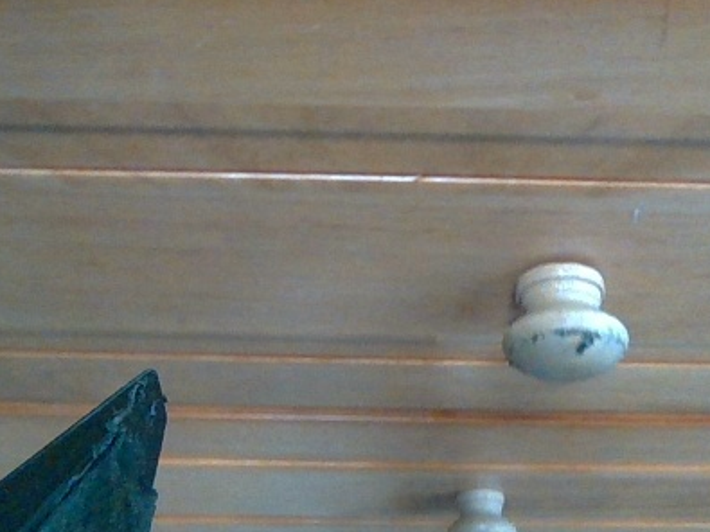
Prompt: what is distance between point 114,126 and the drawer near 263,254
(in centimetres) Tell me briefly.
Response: About 4.0 cm, straight-line.

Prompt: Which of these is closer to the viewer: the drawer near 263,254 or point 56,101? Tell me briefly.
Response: Point 56,101 is the nearer one.

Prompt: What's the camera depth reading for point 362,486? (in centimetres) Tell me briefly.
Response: Looks like 26.3 cm.

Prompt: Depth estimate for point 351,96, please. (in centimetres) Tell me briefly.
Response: Approximately 11.0 cm.

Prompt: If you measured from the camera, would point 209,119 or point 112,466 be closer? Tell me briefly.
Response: Point 112,466 is in front.

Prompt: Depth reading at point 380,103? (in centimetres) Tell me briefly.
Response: 11.1 cm or so.

